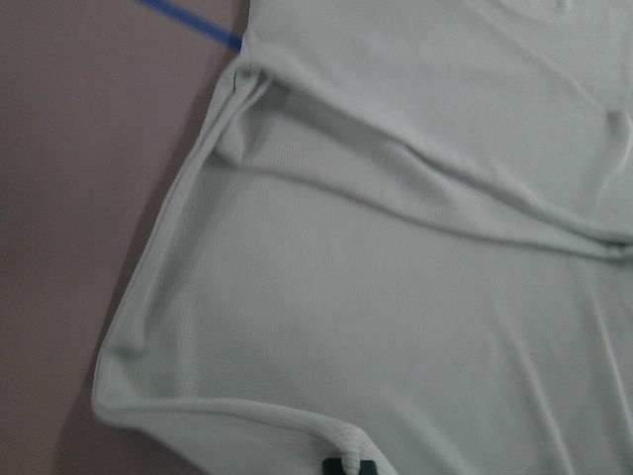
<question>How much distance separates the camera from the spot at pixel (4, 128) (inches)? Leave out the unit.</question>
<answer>11</answer>
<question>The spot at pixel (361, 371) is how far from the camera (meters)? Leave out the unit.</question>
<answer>0.32</answer>
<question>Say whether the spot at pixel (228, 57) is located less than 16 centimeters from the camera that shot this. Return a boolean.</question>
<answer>False</answer>
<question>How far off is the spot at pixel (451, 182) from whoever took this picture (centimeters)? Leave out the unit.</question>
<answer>37</answer>
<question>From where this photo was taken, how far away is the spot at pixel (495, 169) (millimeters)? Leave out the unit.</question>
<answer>397</answer>
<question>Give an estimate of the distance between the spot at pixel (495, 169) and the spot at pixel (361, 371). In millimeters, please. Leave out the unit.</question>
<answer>210</answer>
